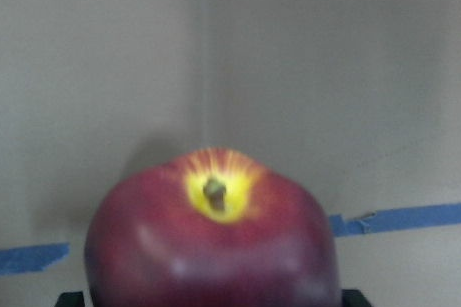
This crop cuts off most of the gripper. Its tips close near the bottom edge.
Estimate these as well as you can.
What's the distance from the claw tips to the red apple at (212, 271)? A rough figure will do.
Around 4 cm, I'd say.

